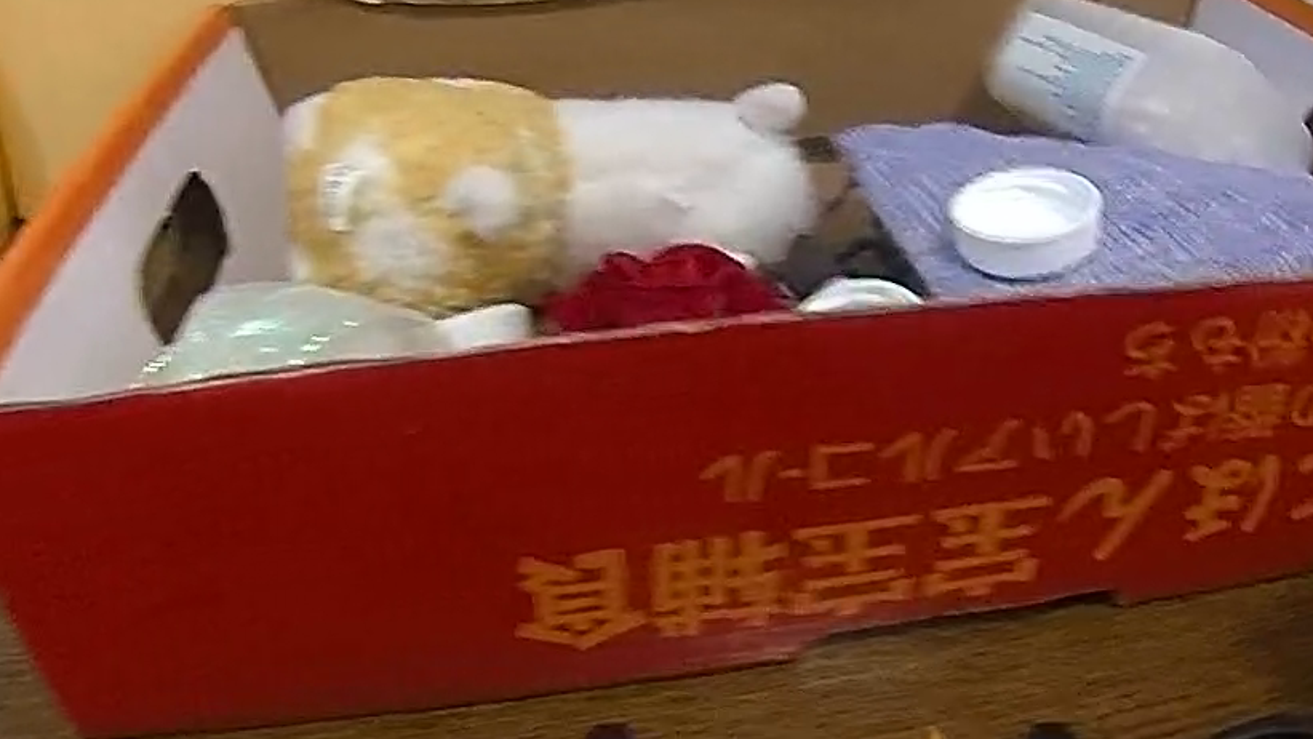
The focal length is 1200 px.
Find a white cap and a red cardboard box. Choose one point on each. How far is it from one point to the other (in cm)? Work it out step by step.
White cap: pixel (1027, 221), depth ≈ 22.9 cm
Red cardboard box: pixel (683, 493), depth ≈ 17.2 cm
Difference in the image plane ≈ 7.9 cm
Depth difference = 22.9 - 17.2 = 5.7 cm
Total distance = √(difference in the image plane² + depth difference²) = √(7.9² + 5.7²) = 9.7 cm
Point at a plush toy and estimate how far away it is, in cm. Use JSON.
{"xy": [523, 181], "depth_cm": 22.5}
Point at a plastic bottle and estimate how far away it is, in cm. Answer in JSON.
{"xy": [1099, 77], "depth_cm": 31.5}
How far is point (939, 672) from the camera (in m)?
0.202
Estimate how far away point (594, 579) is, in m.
0.178
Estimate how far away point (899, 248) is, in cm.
25.2
